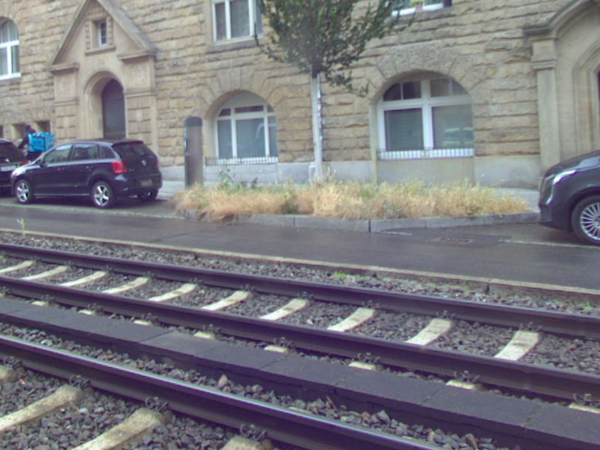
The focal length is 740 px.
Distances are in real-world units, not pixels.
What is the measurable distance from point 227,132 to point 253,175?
2.00m

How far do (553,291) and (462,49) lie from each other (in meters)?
4.87

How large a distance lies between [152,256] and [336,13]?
6.09 m

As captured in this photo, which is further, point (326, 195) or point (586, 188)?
point (326, 195)

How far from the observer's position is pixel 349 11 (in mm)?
13292

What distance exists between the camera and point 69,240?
9.89 m

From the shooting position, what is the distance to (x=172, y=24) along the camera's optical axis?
19.2m

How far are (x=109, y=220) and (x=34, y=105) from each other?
425 inches

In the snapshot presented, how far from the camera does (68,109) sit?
21.2 metres

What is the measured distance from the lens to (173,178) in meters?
19.7

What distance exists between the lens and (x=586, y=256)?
10.4 meters

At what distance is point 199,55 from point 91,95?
14.0 feet

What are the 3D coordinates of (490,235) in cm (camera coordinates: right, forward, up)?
(266, 1148, -11)

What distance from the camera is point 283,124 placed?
17.9m

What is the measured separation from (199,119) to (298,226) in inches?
300

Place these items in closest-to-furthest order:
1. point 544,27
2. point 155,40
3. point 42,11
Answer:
point 544,27, point 155,40, point 42,11

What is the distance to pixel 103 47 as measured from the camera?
20799 mm

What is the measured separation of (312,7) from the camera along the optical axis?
41.1 ft

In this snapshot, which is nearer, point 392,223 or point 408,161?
point 392,223

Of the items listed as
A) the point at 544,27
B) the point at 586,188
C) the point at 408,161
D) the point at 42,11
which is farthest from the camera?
the point at 42,11

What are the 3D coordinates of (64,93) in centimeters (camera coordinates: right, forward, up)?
(-706, 2127, 380)

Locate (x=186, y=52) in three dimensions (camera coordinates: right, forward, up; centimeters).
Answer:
(-298, 1910, 440)

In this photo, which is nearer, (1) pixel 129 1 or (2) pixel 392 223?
(2) pixel 392 223
